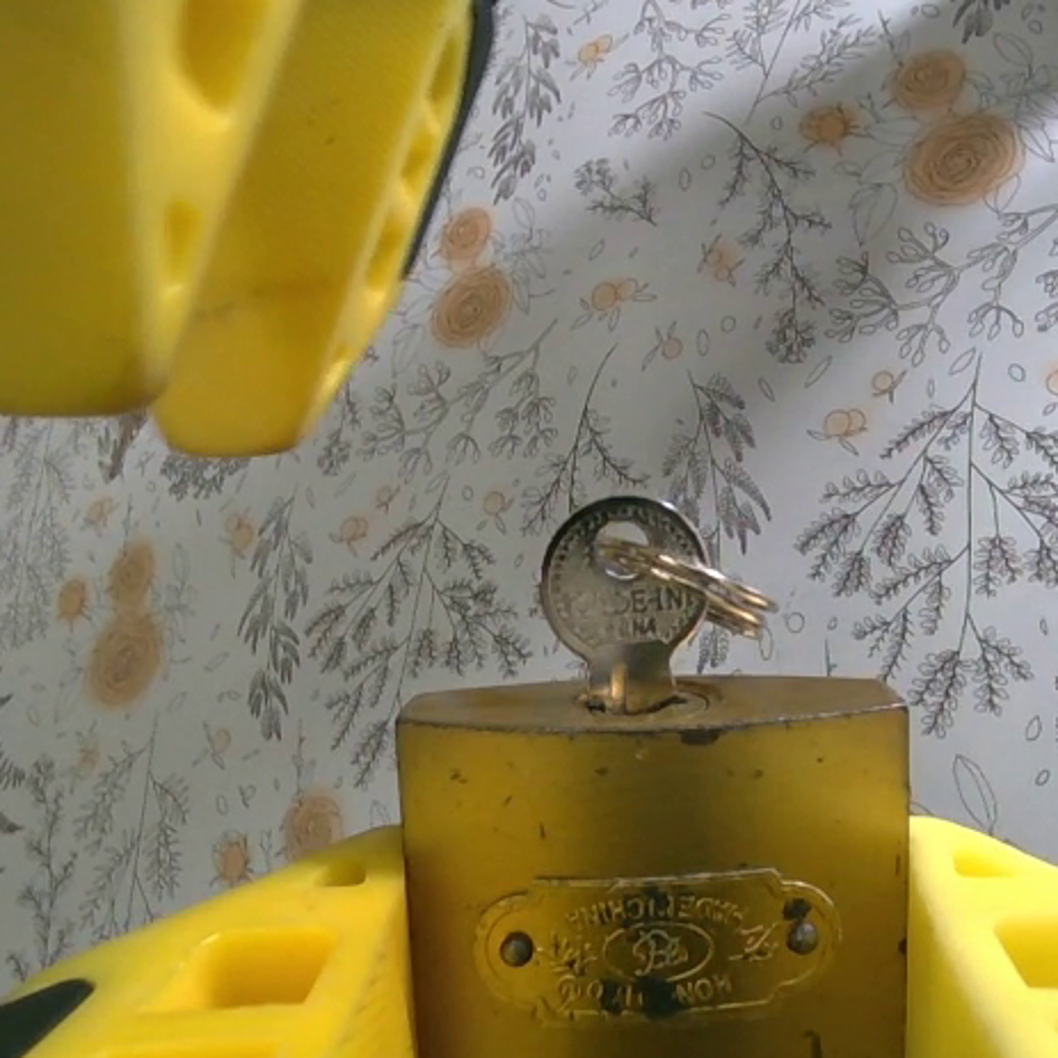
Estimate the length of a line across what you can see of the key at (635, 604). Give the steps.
True span ≈ 1.5 cm
Opposite edges: (542, 604), (707, 604)
Span in the image = 707 − 542 = 165 px
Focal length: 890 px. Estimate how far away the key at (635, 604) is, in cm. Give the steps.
Distance = focal length × true span / span in the image = 890 × 1.5 / 165 = 8.1 cm
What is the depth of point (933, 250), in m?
0.305
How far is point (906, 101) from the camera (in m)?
0.331
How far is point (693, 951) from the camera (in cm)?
7.8
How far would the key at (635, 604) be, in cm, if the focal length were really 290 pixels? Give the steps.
Distance = focal length × true span / span in the image = 290 × 1.5 / 165 = 2.6 cm
